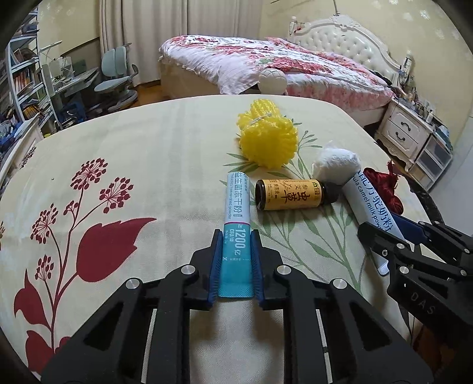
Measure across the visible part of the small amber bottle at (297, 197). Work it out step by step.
Real size ≈ 2.3 cm
Edge pixels: (297, 179), (298, 208)
Apparent size = √((298 − 297)² + (208 − 179)²) = 29 px
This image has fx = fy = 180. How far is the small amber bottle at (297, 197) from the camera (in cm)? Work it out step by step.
Distance from the camera = focal length × real size / apparent size = 180 × 2.3 / 29 = 14.3 cm
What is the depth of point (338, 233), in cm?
13.4
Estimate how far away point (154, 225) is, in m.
0.13
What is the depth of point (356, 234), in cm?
13.4
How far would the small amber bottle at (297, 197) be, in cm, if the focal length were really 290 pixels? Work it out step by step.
Distance from the camera = focal length × real size / apparent size = 290 × 2.3 / 29 = 23.0 cm
